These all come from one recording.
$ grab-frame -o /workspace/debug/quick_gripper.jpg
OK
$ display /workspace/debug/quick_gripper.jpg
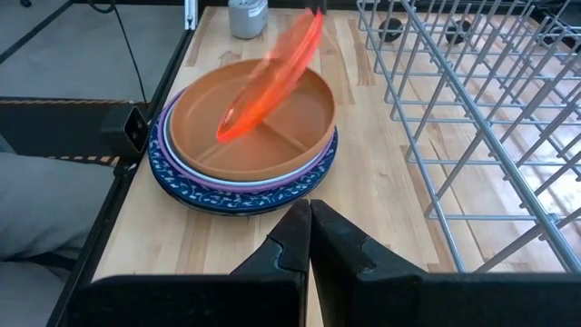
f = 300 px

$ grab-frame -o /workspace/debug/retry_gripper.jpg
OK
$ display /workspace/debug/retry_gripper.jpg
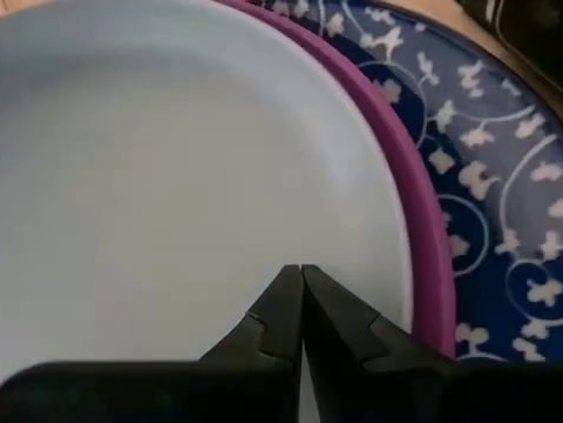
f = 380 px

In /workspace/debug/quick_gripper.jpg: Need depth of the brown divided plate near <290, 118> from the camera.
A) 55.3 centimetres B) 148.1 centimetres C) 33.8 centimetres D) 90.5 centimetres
C
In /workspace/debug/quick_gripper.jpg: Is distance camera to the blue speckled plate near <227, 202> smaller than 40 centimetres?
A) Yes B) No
A
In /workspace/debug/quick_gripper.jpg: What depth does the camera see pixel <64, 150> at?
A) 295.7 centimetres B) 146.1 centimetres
B
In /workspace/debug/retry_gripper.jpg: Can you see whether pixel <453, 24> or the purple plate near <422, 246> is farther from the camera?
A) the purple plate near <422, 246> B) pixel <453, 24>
B
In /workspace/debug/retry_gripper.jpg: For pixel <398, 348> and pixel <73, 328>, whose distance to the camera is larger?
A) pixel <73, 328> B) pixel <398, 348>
A
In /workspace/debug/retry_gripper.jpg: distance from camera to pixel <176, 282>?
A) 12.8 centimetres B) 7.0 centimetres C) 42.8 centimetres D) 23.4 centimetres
A
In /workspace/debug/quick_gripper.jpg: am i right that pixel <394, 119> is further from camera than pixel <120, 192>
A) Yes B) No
A
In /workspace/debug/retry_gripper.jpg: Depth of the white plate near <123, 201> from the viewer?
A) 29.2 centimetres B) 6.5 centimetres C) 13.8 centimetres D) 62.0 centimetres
C
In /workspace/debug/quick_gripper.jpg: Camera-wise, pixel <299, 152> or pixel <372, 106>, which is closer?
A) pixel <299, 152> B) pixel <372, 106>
A
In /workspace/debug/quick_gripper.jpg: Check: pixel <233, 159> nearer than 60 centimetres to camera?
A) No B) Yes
B
